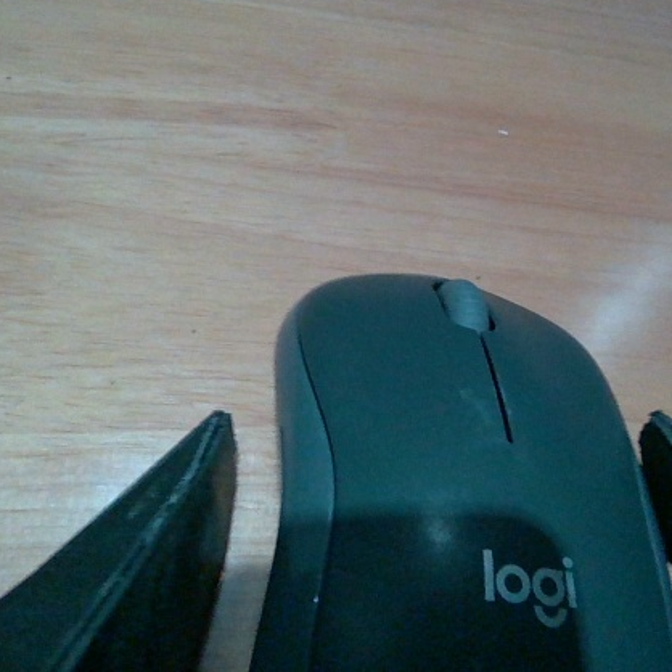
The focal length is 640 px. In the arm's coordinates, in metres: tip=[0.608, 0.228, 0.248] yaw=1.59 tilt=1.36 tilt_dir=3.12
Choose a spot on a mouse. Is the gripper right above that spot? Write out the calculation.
Mouse: at (467, 518)
Spot straight below the gripper: (430, 437)
Offset right in the picture: about 0.003 m
Offset up in the picture: about -0.017 m
Picture right, in the arm's axes = (cos(yaw), sin(yaw)) = (cos(1.59), sin(1.59)) = (-0.019, 1.000)
Picture up, in the arm's axes = (-sin(yaw), cos(yaw)) = (-1.000, -0.019)
Move = offset right * picture right + offset up * picture up = 0.003 * (-0.019, 1.000) + (-0.017) * (-1.000, -0.019) = (0.017, 0.003) m
New position = tip + move = (0.608, 0.228) + (0.017, 0.003) = (0.625, 0.231) m
Length of the move = sqrt(0.017^2 + 0.003^2) = 0.017 m
Lined up (within 0.02 m)? 0.017 < 0.02, so yes
